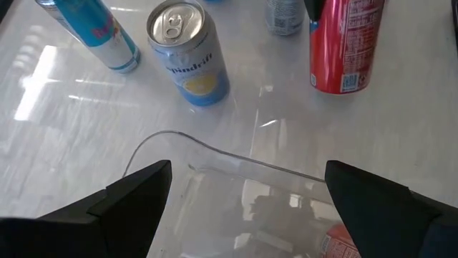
Input: Q: fingertip offset to the red soda can near (346, 20) in gripper frame?
Output: right: 3.6 inches, up: 3.1 inches, forward: 5.1 inches
Input: how much to nudge the hand left or right for the silver can near (180, 24)
Output: left: 2.2 inches
Input: Is the silver-blue can near (83, 15) located on the left relative to the gripper in this image? Reply YES or NO.
Output: YES
